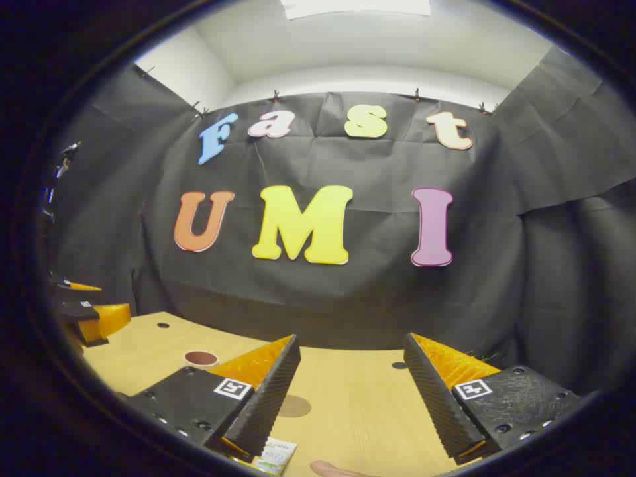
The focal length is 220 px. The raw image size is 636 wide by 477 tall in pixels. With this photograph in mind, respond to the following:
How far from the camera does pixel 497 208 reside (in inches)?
19.80

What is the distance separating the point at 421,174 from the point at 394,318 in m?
0.515

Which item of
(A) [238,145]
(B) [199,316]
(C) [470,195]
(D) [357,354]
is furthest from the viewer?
(A) [238,145]

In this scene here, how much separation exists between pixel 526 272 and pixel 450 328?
364 millimetres

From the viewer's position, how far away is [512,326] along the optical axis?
457 millimetres

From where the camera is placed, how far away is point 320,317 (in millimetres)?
601

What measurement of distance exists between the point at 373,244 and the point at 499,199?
47.8 cm

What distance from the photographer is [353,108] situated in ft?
2.183

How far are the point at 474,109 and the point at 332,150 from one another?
64.9 centimetres

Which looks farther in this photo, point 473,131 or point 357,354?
point 473,131

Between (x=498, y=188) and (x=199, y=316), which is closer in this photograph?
(x=498, y=188)

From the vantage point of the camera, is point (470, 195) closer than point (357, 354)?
No

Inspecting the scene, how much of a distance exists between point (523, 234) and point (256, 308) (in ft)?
3.167

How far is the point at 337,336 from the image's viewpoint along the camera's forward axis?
58.7 centimetres

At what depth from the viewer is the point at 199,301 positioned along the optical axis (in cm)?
64.5

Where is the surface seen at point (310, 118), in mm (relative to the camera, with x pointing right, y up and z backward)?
(-53, 530, -704)

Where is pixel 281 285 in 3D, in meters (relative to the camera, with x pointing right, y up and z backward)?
(-0.117, -0.161, -0.633)

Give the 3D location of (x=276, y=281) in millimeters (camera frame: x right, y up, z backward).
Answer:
(-132, -148, -638)

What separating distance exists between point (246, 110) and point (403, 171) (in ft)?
2.507

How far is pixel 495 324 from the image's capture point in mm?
478

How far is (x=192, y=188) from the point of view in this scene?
69.0 cm

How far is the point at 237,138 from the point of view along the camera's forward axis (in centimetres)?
75.3

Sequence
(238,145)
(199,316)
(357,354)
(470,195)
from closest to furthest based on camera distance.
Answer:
(357,354)
(470,195)
(199,316)
(238,145)
